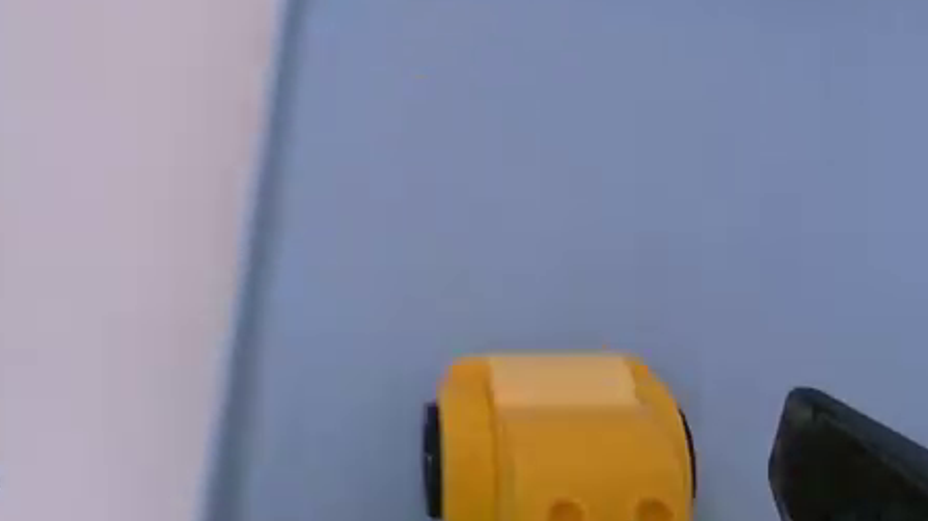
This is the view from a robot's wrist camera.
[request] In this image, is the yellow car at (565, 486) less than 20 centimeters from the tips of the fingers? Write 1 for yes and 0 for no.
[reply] 1
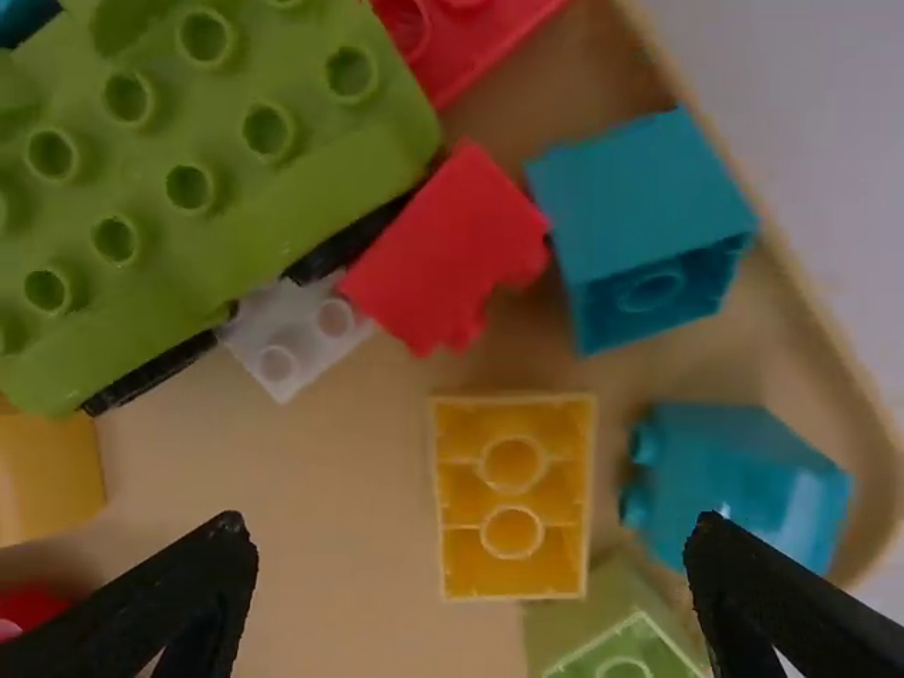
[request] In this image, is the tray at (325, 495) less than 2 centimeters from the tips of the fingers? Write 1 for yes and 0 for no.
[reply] 0
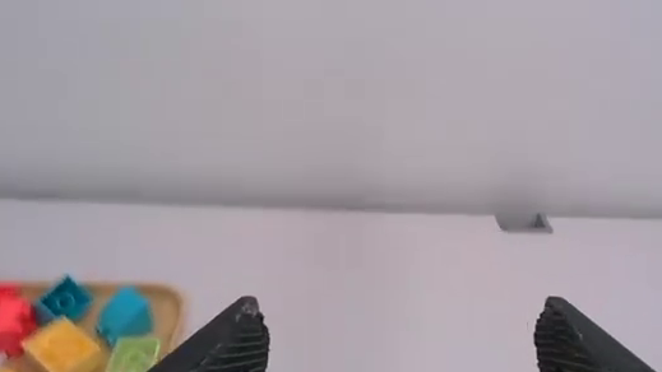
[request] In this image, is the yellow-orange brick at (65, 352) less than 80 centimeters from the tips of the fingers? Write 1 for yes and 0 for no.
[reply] 1
